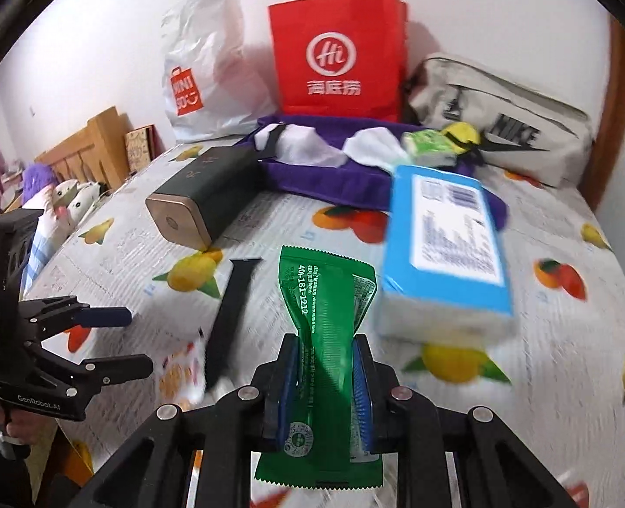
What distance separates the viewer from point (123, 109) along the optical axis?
0.714 m

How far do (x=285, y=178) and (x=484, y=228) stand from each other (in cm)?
22.3

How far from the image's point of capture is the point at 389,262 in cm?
16.1

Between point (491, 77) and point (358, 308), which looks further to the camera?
point (491, 77)

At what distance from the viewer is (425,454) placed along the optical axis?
4.8cm

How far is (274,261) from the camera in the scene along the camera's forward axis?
0.249 metres

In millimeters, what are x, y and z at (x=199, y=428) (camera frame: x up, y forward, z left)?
(-52, 64, 35)

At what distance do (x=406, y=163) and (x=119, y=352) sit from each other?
15.06 inches

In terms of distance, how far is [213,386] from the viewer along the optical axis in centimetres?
16.2

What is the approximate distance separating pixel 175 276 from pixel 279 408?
0.218 meters

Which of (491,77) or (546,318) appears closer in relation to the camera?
(546,318)

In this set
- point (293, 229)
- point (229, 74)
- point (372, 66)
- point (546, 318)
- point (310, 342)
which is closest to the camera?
point (310, 342)

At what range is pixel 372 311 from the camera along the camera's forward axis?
201 millimetres

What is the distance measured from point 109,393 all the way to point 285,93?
1.763 feet

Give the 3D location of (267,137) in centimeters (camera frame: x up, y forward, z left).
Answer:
(17.7, 37.7, 6.9)

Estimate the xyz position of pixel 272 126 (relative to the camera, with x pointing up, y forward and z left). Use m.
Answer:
(0.207, 0.397, 0.066)

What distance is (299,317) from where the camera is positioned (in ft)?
0.394

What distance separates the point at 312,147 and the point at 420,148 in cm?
14.8

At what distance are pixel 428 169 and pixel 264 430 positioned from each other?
0.248 meters

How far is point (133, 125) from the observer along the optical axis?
2.475 feet

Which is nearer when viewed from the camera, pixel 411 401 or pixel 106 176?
pixel 411 401

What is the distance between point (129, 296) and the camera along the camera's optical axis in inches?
9.05

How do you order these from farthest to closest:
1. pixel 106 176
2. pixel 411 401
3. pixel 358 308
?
1. pixel 106 176
2. pixel 358 308
3. pixel 411 401
